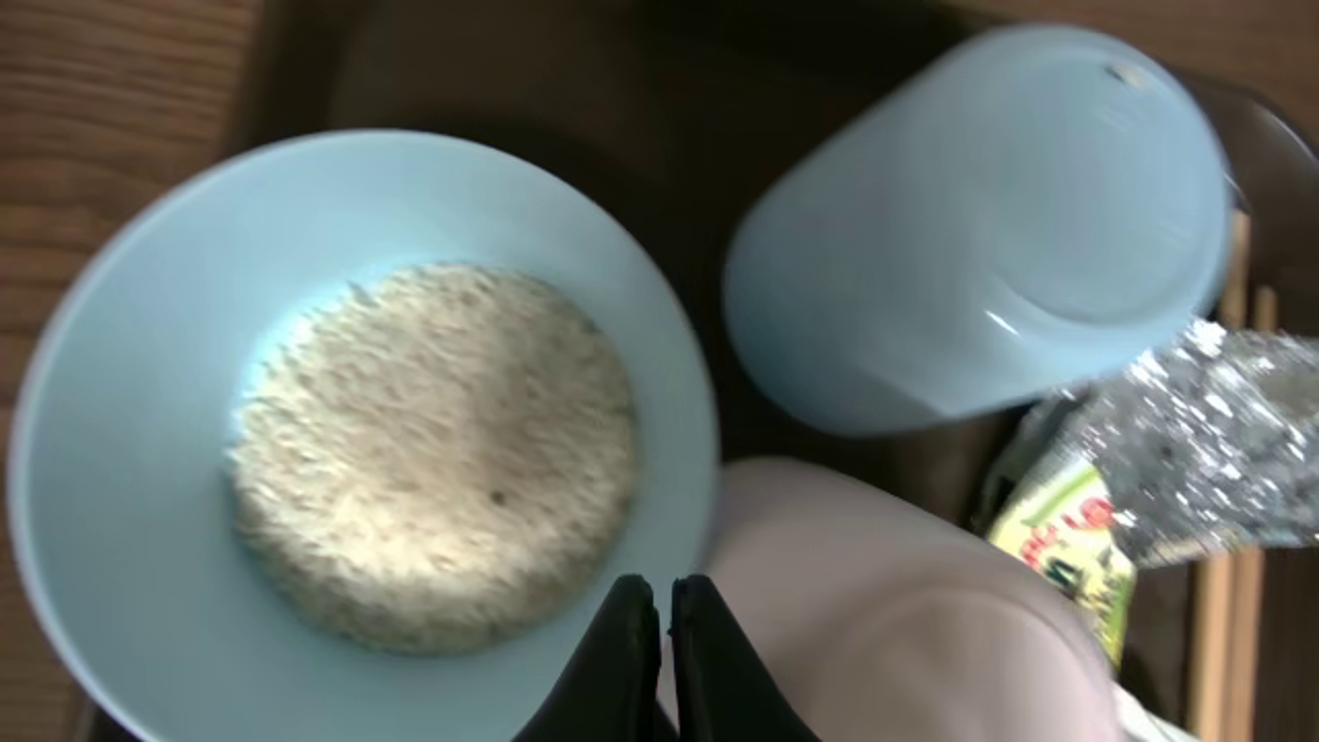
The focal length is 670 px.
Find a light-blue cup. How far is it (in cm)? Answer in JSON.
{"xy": [979, 227], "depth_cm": 10.1}
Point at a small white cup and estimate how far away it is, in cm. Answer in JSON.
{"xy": [887, 606], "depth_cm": 11.0}
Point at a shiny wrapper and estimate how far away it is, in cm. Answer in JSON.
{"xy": [1144, 446], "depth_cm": 17.0}
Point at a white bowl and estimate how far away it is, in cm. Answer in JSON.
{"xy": [124, 514], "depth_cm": 12.5}
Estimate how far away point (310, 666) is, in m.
0.138
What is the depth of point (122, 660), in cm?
11.4
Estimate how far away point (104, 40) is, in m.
0.166
